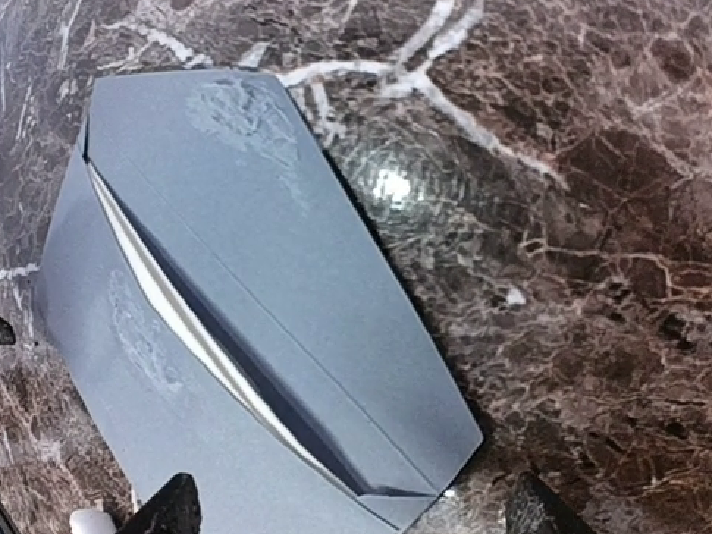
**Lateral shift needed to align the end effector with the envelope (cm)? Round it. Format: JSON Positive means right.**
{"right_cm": -4}

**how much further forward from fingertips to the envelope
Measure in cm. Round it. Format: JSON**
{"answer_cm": 6}

